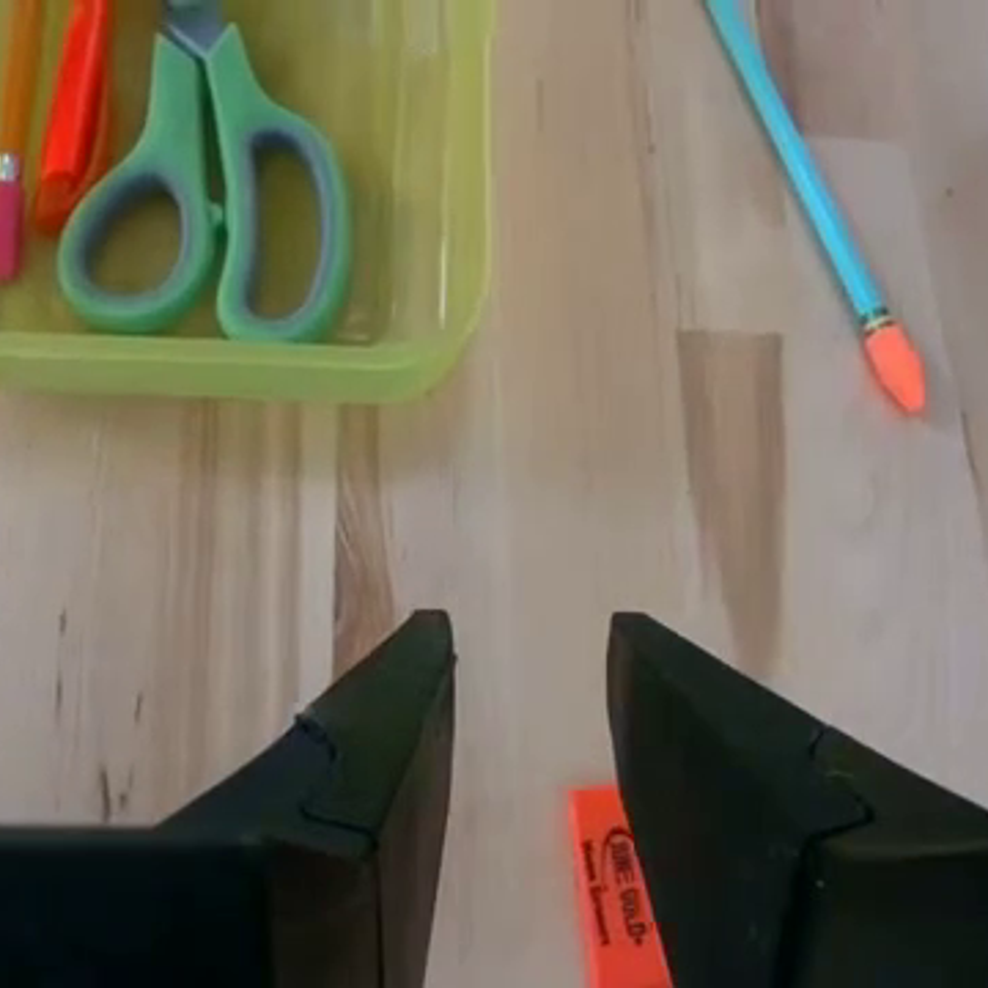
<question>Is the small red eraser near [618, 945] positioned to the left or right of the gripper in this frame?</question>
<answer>right</answer>
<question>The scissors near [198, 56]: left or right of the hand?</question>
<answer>left</answer>
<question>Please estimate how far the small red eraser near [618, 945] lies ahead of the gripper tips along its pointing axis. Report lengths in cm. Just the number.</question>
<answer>6.3</answer>
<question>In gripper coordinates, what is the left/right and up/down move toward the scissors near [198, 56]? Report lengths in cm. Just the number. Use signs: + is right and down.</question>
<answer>-8.9, -9.0</answer>
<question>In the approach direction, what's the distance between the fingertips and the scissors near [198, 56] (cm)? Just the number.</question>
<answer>19.1</answer>
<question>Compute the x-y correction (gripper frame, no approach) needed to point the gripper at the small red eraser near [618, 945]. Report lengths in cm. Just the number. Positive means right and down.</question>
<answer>2.6, 11.3</answer>
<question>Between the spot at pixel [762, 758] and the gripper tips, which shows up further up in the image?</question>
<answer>the gripper tips</answer>
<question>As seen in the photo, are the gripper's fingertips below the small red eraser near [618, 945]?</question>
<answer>no</answer>
